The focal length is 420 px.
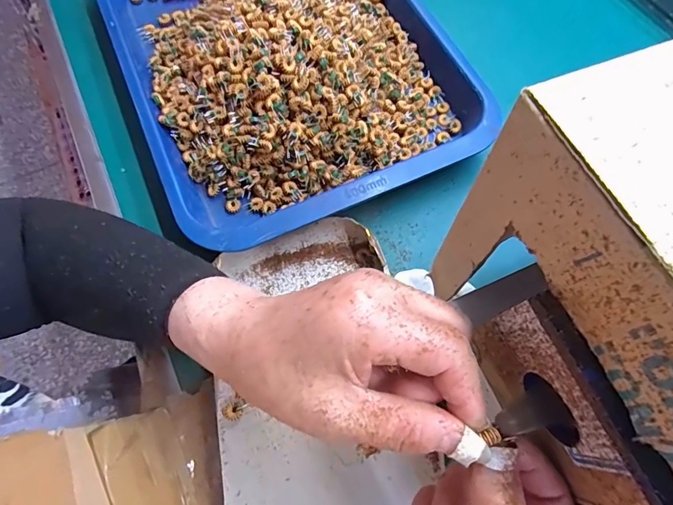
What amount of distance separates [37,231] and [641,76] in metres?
0.32

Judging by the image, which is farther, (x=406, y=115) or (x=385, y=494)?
(x=406, y=115)

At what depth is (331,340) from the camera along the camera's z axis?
0.17m

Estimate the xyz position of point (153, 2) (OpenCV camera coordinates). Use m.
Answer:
(-0.202, -0.278, 0.463)

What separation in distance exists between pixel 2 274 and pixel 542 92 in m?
0.31

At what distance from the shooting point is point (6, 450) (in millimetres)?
182

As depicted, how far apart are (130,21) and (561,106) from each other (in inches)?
18.75

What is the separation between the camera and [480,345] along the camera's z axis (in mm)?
228

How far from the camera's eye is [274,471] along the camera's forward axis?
28.9cm

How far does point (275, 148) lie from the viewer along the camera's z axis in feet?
1.14

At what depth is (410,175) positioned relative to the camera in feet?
1.13

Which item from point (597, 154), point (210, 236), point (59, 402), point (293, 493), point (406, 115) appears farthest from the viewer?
point (406, 115)

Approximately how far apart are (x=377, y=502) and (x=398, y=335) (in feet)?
0.60

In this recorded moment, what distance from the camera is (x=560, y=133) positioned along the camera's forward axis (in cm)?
13.7

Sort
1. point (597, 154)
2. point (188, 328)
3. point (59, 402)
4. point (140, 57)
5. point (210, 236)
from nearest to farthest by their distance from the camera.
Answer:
1. point (597, 154)
2. point (188, 328)
3. point (59, 402)
4. point (210, 236)
5. point (140, 57)

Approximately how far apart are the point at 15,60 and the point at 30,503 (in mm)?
1656

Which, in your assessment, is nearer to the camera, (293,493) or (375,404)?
(375,404)

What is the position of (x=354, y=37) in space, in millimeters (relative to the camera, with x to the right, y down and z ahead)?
(16, -198, 385)

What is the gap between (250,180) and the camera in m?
0.36

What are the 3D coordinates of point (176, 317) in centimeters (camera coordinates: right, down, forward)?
(-8.3, 3.4, 21.7)

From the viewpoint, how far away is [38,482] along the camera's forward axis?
189 mm

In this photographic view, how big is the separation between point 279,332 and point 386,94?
28.4cm

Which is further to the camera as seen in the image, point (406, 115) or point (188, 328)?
point (406, 115)
